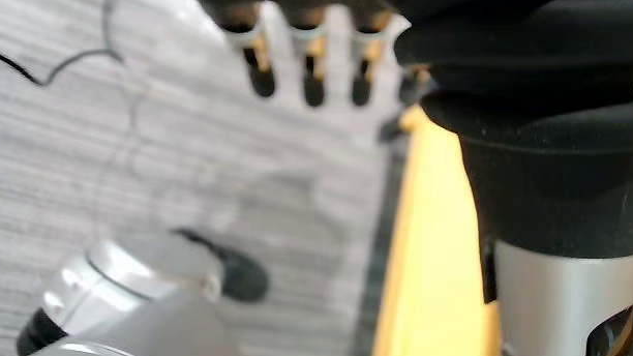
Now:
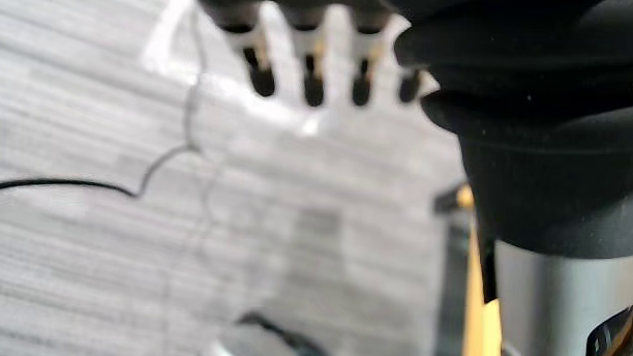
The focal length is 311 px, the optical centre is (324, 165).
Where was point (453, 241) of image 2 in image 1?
[394, 168]
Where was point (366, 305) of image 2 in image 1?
[304, 225]
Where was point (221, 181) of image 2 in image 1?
[146, 93]
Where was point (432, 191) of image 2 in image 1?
[379, 120]
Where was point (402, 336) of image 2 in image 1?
[338, 253]
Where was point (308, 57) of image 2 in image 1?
on the gripper
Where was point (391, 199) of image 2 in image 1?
[335, 123]
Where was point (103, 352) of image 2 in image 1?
[12, 266]
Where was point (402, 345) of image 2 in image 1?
[337, 260]
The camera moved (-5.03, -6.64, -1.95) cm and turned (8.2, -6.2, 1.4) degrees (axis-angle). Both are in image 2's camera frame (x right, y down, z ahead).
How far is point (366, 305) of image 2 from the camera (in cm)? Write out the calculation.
Same point in image 1: (304, 225)
Lens distortion: small
Corrected for the turn = (304, 225) rotated by (-8.2, 6.2, -1.4) degrees = (340, 273)
Disparity in y = 273 - 305 = -32 px
Pixels from centre = 273 - 165 = 108 px
Depth = (focal length × move down - pixels from centre × move ahead) / disparity = (311 × (-6.64) - 108 × (-1.95)) / (-32) = (-2065.04 - (-210.6)) / (-32) = -1854.44 / (-32) = 58.0 cm
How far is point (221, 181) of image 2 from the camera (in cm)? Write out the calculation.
Same point in image 1: (146, 93)
Lens distortion: small
Corrected for the turn = (146, 93) rotated by (-8.2, 6.2, -1.4) degrees = (190, 145)
Disparity in y = 145 - 181 = -36 px
Pixels from centre = 145 - 165 = -20 px
Depth = (focal length × move down - pixels from centre × move ahead) / disparity = (311 × (-6.64) - (-20) × (-1.95)) / (-36) = (-2065.04 - 39) / (-36) = -2104.04 / (-36) = 58.4 cm
